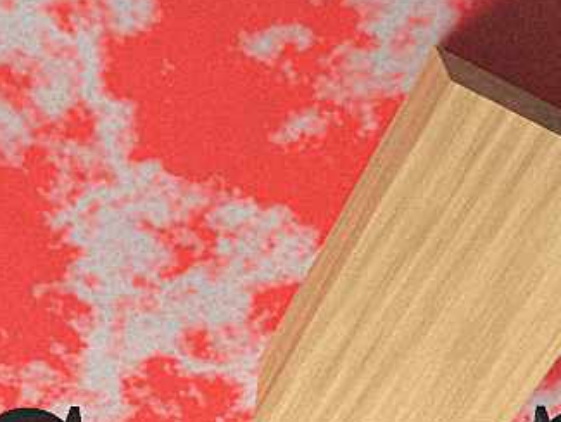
Between point (x=4, y=140) and the block at (x=453, y=277), what's the distance?
Answer:
about 4.3 in
Find the distance between the block at (x=453, y=277) and the camera.
Answer:
about 7.8 in
I'd like the distance from the camera to point (x=261, y=132).
Answer:
about 8.5 in
